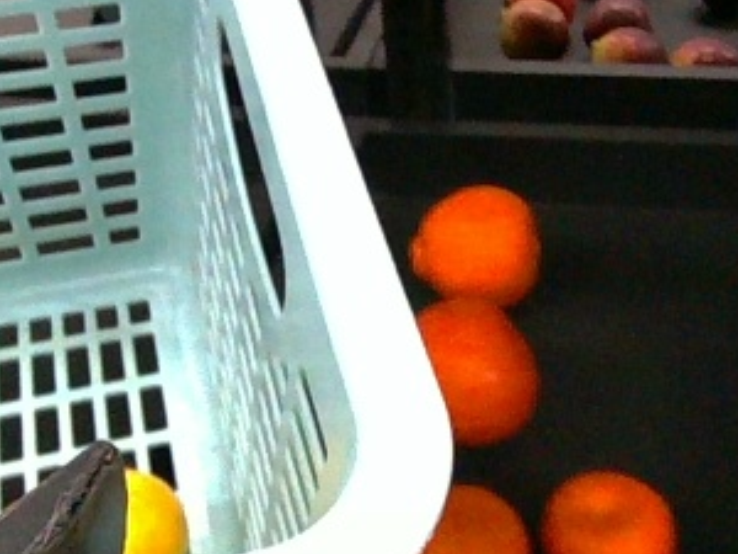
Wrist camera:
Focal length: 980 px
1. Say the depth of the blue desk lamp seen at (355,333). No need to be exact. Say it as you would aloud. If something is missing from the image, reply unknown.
unknown
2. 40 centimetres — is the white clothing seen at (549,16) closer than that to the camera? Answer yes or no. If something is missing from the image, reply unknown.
unknown
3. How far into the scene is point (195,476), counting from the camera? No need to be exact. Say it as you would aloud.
Thirty-seven centimetres
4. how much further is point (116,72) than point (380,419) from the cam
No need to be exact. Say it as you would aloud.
Nineteen centimetres
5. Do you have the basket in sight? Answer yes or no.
Yes
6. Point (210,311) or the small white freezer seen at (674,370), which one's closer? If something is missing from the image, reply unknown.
unknown
